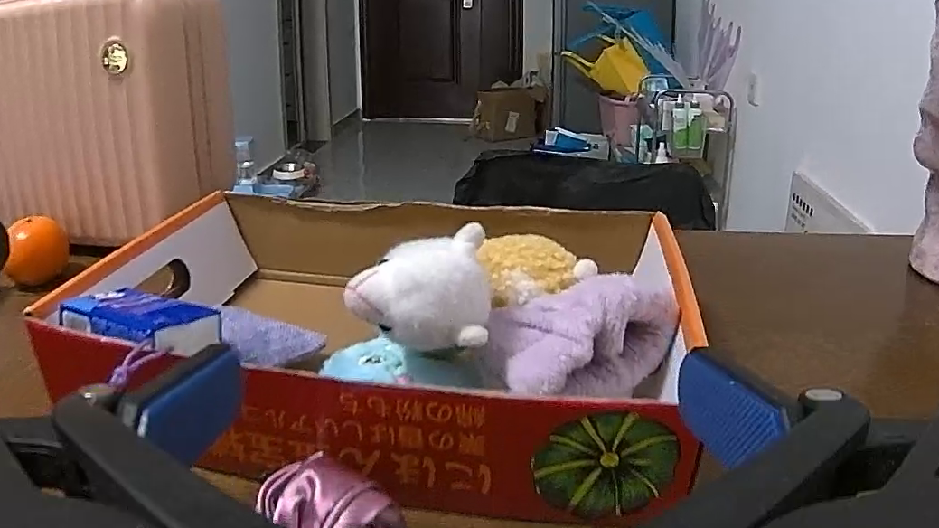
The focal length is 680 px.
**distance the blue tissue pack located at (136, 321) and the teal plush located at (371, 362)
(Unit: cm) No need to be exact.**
12 cm

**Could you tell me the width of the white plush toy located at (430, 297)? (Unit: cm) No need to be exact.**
6 cm

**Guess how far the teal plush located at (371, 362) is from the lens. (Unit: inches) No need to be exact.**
13 in

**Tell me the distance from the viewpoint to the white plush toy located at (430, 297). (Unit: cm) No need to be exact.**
27 cm

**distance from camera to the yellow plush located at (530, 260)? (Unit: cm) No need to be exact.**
34 cm

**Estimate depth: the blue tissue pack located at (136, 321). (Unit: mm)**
285 mm

